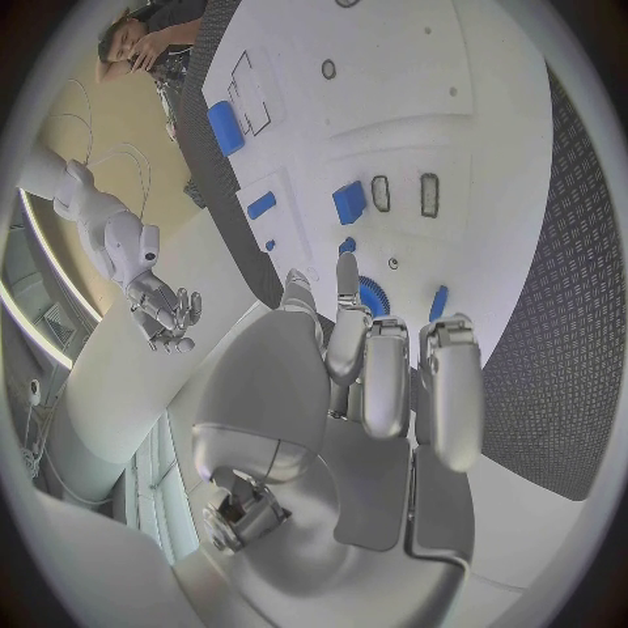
camera range to point 461,238 - 9.2cm
point 190,366 range from camera - 128.0cm
distance camera to point 386,259 - 15.7cm
depth to point 221,245 - 125.5cm
